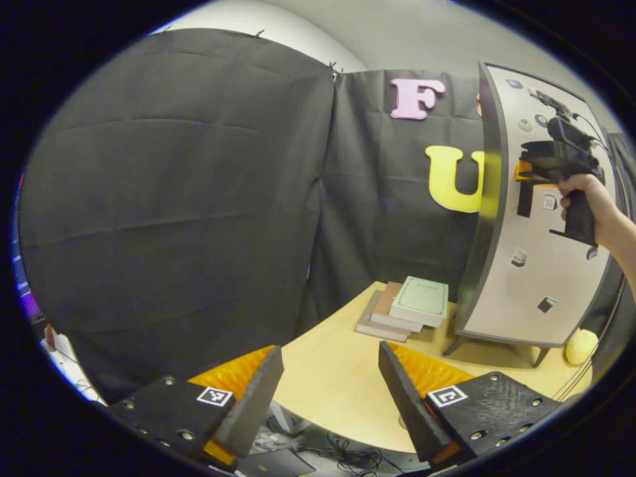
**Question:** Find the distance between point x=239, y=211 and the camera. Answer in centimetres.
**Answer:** Roughly 72.8 centimetres.

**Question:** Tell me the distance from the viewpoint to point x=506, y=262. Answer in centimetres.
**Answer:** Roughly 33.4 centimetres.

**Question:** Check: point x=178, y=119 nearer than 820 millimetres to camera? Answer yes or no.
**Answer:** Yes.

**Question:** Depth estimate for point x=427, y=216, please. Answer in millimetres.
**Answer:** Roughly 833 millimetres.

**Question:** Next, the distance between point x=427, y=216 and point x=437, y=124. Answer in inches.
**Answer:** Roughly 20.3 inches.

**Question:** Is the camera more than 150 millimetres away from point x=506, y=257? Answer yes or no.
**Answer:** Yes.

